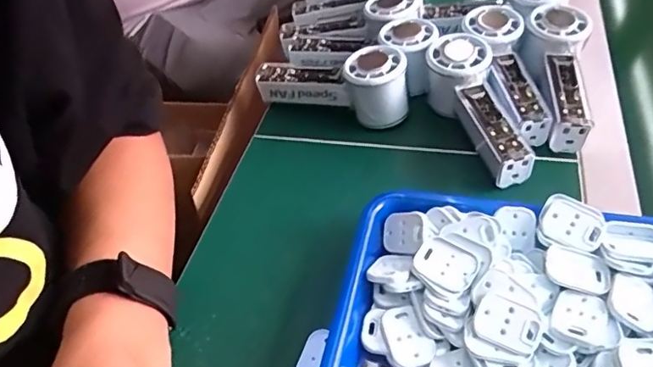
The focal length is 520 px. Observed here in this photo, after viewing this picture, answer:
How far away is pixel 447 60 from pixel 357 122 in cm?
10.1

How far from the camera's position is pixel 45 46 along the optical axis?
24.9 cm

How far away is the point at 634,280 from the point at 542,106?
169 millimetres

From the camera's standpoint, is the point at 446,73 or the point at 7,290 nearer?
the point at 7,290

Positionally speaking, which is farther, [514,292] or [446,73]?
[446,73]

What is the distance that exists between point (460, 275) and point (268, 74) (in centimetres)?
30.4

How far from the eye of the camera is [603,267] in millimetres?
326

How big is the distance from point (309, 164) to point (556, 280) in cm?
25.4

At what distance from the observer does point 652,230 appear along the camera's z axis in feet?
1.118

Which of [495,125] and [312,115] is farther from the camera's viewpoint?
[312,115]

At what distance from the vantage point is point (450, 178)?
1.513 ft

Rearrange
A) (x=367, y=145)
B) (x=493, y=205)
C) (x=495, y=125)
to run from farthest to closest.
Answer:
(x=367, y=145) > (x=495, y=125) > (x=493, y=205)

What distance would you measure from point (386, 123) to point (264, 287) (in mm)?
188

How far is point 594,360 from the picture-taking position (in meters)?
0.292

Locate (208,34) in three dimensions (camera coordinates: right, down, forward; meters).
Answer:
(-0.199, -0.252, 0.891)

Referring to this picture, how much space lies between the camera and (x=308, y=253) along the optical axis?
1.466ft

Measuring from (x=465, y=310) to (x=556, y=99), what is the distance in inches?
8.49

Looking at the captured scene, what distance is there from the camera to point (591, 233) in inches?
13.50

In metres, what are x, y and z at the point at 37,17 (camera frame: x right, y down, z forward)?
(-0.131, -0.076, 0.243)

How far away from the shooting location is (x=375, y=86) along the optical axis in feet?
1.501

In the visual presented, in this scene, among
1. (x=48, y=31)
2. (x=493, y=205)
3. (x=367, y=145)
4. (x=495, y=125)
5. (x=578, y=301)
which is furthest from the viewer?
(x=367, y=145)

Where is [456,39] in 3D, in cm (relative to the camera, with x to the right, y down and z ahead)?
(12.0, -13.2, 47.5)

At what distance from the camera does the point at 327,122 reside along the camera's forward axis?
50.8cm
